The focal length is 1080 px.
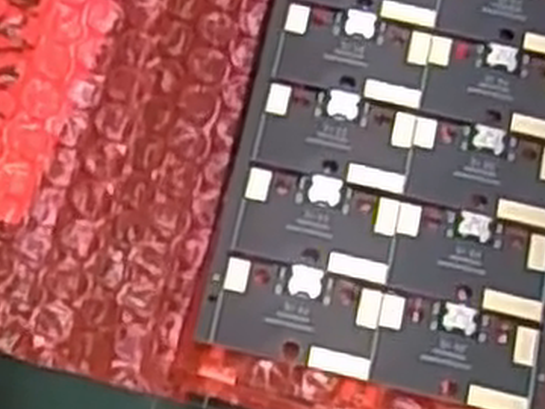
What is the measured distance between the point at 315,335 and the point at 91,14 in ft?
0.368

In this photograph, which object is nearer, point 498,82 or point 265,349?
point 265,349

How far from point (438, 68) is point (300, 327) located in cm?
7.4

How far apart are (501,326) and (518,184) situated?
0.115ft

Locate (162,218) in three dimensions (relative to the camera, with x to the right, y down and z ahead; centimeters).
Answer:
(-2.9, 0.4, 28.2)

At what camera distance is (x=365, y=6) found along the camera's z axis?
0.273m

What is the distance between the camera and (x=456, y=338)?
24.9 centimetres

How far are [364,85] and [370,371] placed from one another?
70 millimetres

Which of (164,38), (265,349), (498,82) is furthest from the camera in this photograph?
(164,38)

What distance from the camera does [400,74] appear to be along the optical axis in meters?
0.268

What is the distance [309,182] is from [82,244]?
64 millimetres

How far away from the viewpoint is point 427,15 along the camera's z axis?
0.898 feet

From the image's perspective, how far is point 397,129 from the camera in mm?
263

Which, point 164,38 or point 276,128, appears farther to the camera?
point 164,38

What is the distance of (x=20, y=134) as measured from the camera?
0.927ft

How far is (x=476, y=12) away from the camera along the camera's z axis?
0.276 metres

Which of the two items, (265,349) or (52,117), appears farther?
(52,117)

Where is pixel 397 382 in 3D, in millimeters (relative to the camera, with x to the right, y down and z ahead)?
(28, 40, 245)

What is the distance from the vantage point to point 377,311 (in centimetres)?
24.9

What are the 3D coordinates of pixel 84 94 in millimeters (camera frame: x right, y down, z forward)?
(-51, -30, 289)

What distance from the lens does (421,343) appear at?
0.813ft

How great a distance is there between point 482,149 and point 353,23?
0.045 meters

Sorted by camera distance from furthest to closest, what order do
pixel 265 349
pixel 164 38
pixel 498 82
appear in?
pixel 164 38
pixel 498 82
pixel 265 349
